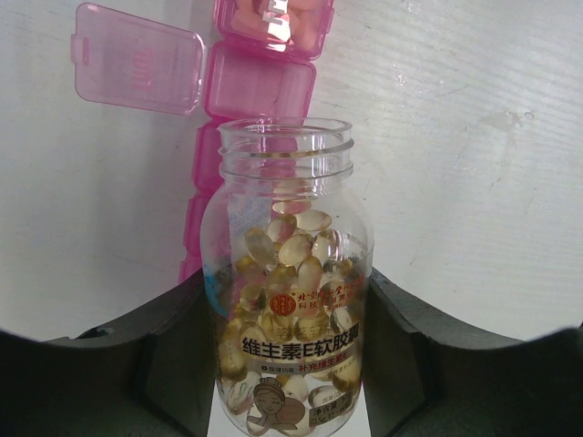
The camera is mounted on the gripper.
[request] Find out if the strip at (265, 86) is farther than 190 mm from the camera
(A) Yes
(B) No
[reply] B
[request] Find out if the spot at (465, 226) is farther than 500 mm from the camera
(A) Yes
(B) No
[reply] B
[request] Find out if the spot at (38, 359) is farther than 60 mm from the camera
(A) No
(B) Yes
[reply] A
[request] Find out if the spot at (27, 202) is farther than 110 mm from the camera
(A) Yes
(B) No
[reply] A
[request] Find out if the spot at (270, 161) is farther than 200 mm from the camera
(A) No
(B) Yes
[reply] A
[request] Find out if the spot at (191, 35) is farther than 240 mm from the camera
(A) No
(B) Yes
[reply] A
